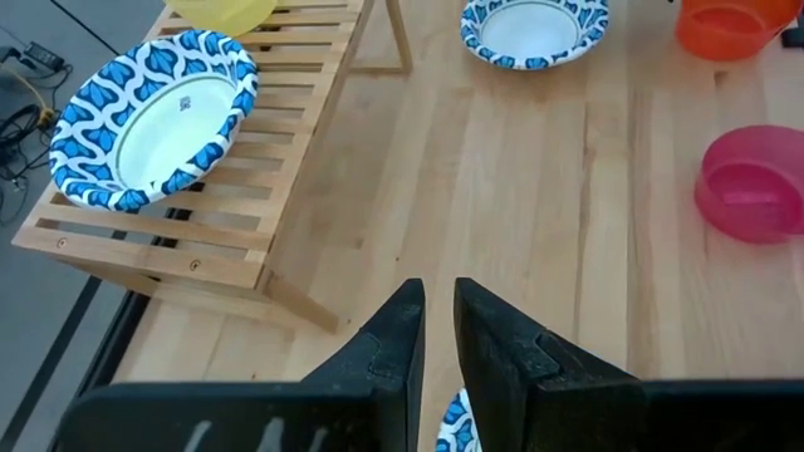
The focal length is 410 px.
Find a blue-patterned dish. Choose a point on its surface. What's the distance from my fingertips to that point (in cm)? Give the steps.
Where the fingertips would meet: at (443, 301), depth ≈ 11.0 cm
Blue-patterned dish: at (155, 113), depth ≈ 39.1 cm
Forward = object depth − fingertip depth = 39.1 − 11.0 = 28.1 cm
Right of the fingertips ≈ -25.3 cm
Down from the fingertips ≈ -13.2 cm
Distance = √(forward² + right² + down²) = √(28.1² + (-25.3)² + (-13.2)²) = 40.0 cm
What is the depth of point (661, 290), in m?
0.389
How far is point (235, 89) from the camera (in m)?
0.366
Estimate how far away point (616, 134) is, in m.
0.466
